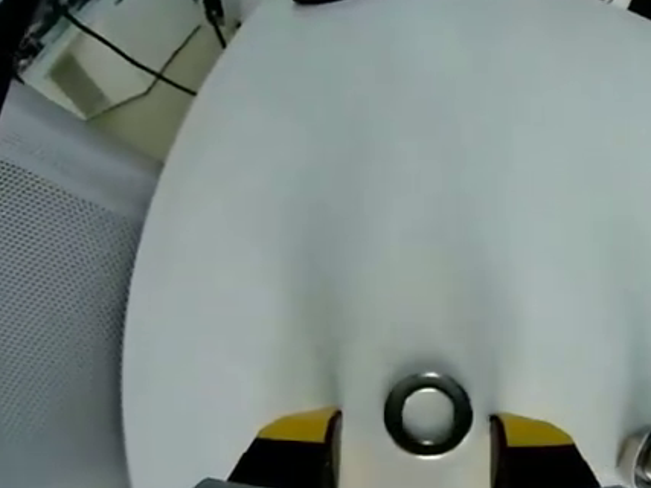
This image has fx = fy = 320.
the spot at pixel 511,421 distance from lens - 7.6 cm.
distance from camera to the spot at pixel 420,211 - 14.5 cm.
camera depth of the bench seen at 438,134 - 16.0 cm.
